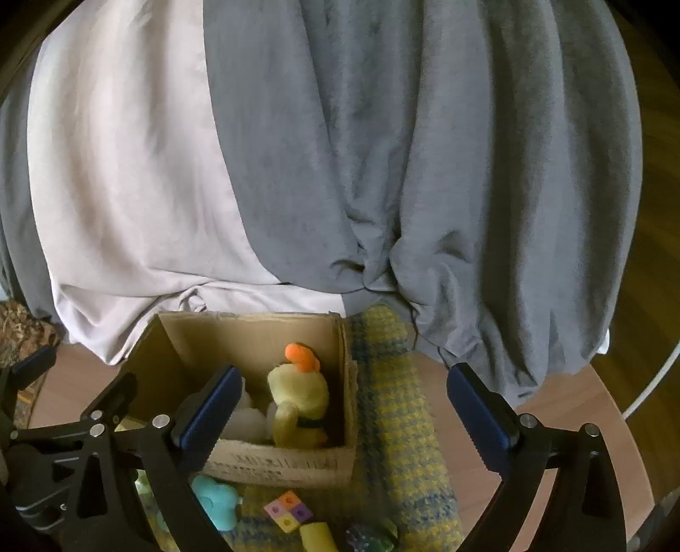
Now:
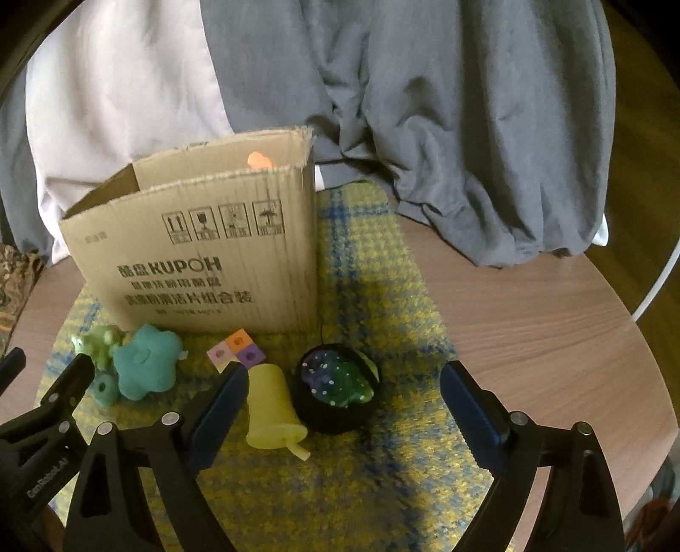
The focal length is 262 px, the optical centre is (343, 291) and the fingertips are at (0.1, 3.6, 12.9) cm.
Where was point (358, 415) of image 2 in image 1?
out of view
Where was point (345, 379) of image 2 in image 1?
[377, 544]
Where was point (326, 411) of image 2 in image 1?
out of view
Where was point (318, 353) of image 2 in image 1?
[358, 526]
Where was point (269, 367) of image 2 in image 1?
[317, 525]
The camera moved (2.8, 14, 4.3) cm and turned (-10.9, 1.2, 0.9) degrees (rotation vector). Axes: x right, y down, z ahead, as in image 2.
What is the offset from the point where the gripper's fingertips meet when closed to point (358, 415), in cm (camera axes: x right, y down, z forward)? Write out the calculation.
Same point in image 1: out of view, so can't triangulate
Depth by eye ≈ 14.3 cm
Right of the camera ≈ 0.9 cm
Down from the camera ≈ 7.3 cm
Offset = (right, down, depth) − fingertips = (0.9, 7.3, 14.3) − (0.1, 3.6, 12.9) = (0.8, 3.7, 1.4) cm
Between the fingers? no
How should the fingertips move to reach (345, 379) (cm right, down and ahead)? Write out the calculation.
Same point in image 1: (377, 544)
Lens distortion: too large to triangulate
Depth by eye ≈ 14.5 cm
Right of the camera = (x − centre x) × depth / focal length = (345 − 343) × 14.5 / 262 = 0.1 cm
Down from the camera = (y − centre y) × depth / focal length = (379 − 291) × 14.5 / 262 = 4.9 cm
Offset = (right, down, depth) − fingertips = (0.1, 4.9, 14.5) − (0.1, 3.6, 12.9) = (0.0, 1.3, 1.6) cm
Between the fingers? maybe
